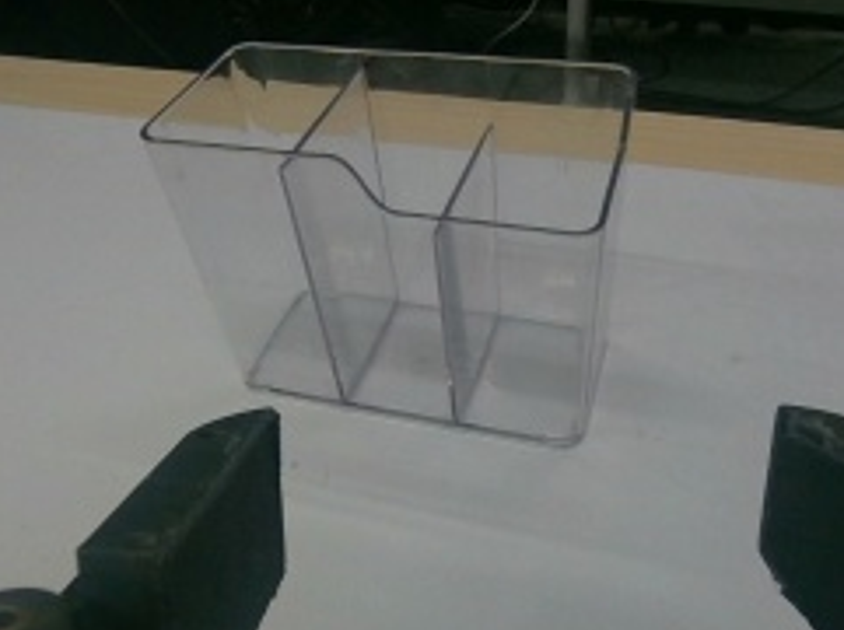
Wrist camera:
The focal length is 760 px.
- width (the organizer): 0.125 meters
